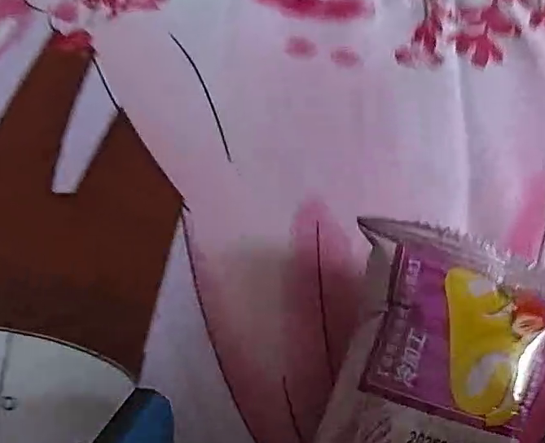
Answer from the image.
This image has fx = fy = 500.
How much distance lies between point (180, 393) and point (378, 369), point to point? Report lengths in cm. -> Measured in 3D, the distance from point (180, 393) to point (378, 369) is 5.6 cm.
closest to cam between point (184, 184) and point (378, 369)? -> Of point (184, 184) and point (378, 369), the one in front from the camera's view is point (378, 369).
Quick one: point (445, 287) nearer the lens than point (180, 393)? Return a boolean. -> true
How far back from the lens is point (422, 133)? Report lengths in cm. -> The photo places point (422, 133) at a depth of 16.2 cm.
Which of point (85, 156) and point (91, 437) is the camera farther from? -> In this photo, of point (85, 156) and point (91, 437), the more distant one is point (85, 156).
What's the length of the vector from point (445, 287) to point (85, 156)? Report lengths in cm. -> The distance of point (445, 287) from point (85, 156) is about 11.7 cm.
